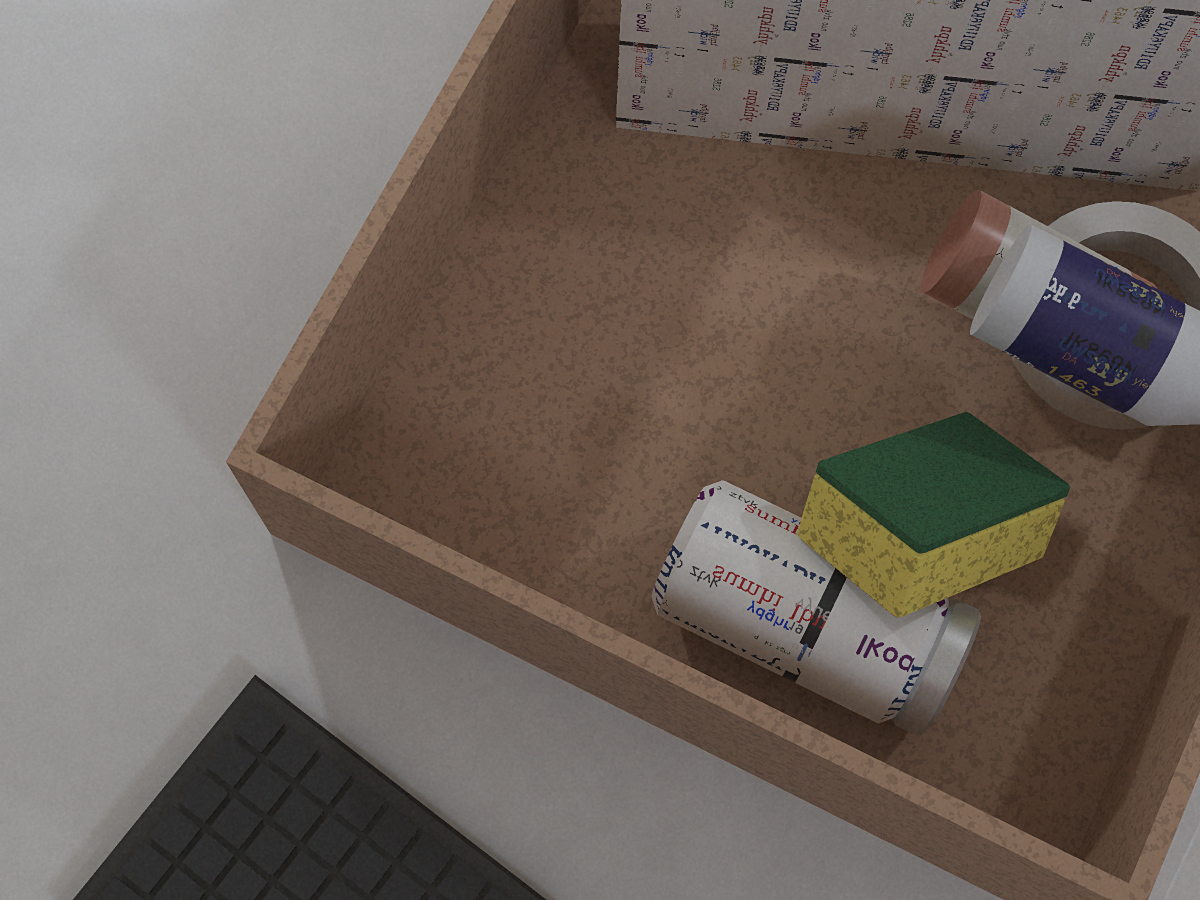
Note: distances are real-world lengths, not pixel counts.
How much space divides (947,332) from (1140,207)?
108 millimetres

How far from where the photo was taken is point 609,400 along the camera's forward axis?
919 mm

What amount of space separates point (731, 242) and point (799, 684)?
0.737 ft

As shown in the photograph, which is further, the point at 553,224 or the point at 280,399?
the point at 553,224

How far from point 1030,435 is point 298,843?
38.5 cm

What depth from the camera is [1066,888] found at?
0.762m

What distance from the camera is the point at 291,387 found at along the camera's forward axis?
796mm

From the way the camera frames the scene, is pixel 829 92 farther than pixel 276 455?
Yes

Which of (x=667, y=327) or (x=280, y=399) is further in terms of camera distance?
(x=667, y=327)

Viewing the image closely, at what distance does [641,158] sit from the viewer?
3.133 feet

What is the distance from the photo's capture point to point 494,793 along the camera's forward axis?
2.850 feet

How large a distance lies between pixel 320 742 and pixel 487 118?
29.3 centimetres

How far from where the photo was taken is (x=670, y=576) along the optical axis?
83.6 cm

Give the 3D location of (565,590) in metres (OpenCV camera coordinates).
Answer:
(-0.016, 0.065, 0.893)

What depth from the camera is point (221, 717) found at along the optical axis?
865 mm

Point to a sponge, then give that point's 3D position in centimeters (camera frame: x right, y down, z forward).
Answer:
(931, 512), at (13.6, 2.6, 79.9)

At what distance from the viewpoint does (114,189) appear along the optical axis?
95.0cm

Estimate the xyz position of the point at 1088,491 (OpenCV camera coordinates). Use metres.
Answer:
(0.229, 0.019, 0.909)
